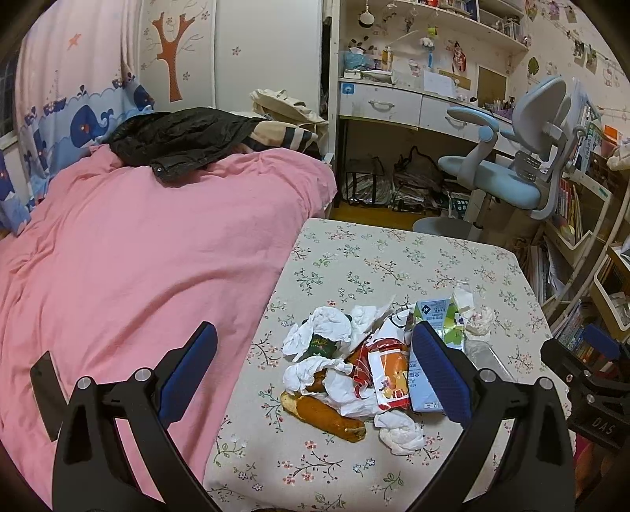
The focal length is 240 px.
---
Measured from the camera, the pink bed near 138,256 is 12 in away.
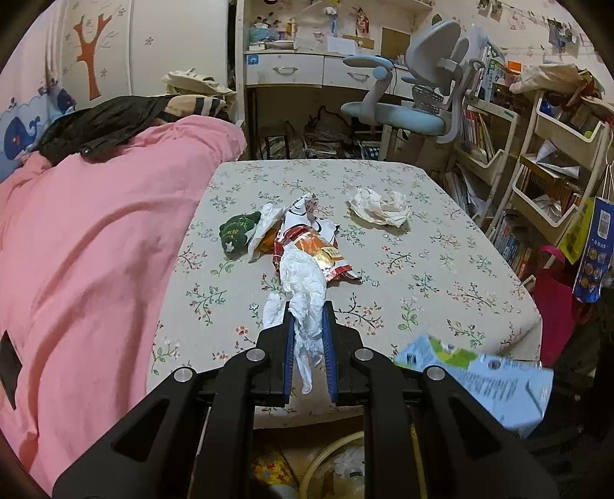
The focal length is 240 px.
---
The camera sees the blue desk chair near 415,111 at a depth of 26 in.
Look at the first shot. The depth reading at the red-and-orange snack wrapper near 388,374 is 9 in.
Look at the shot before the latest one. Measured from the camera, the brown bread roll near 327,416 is 8 in away.
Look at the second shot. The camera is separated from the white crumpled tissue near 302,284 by 5 in.
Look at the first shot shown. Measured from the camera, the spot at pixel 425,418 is 8 in away.
